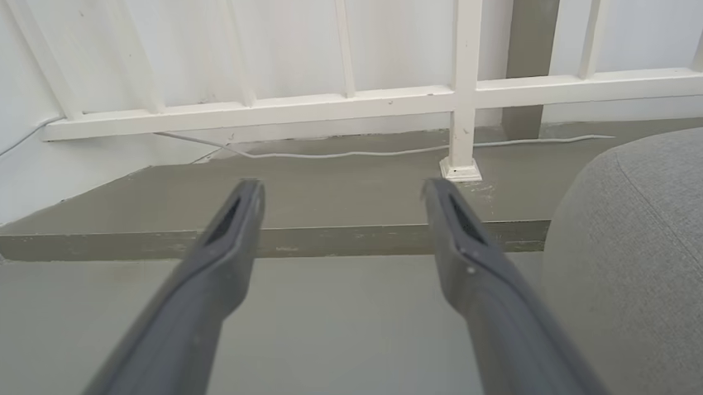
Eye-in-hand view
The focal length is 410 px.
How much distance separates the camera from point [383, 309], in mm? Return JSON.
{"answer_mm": 685}
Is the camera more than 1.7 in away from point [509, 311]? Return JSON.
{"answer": true}
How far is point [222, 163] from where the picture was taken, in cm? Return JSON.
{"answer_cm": 97.8}
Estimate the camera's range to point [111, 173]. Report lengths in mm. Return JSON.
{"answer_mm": 953}
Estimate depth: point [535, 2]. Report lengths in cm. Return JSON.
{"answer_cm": 79.5}
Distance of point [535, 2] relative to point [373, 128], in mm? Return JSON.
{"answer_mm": 443}
